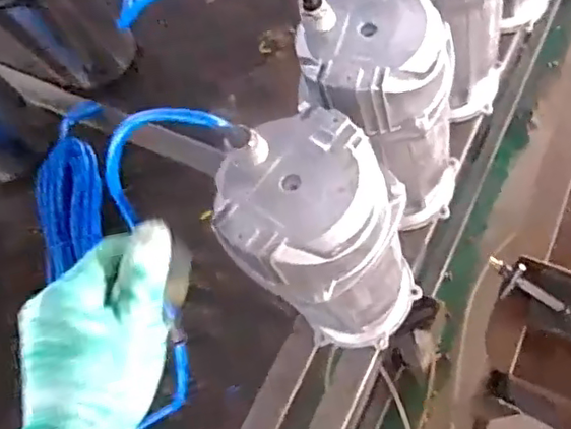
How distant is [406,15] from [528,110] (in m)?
1.255

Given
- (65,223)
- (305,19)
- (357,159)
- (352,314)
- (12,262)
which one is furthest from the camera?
(12,262)

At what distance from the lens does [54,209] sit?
781mm

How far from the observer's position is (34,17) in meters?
0.826

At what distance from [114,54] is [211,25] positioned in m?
0.140

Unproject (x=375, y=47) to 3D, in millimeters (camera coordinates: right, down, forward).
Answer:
(72, -131, 456)

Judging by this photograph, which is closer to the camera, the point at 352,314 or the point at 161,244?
the point at 161,244

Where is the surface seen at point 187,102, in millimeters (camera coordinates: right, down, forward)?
(-134, -167, 917)

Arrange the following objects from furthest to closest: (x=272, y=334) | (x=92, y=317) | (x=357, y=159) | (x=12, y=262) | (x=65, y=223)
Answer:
(x=12, y=262), (x=65, y=223), (x=272, y=334), (x=357, y=159), (x=92, y=317)

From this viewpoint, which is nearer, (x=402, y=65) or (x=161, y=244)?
(x=161, y=244)

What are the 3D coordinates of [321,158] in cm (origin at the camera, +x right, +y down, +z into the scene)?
(2.9, -4.1, 42.8)

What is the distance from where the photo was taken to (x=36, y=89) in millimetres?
929

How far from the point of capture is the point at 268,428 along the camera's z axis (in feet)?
2.180

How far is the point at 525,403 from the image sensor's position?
24.31 inches

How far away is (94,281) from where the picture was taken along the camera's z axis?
38.8 cm

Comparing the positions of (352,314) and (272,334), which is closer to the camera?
(352,314)

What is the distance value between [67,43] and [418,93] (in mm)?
577

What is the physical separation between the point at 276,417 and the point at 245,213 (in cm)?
32.2

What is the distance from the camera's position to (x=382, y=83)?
44.1cm

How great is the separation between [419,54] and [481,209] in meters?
1.112

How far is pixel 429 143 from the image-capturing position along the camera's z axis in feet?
1.782

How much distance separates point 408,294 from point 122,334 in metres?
0.374

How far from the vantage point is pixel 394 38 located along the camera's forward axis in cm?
45.5
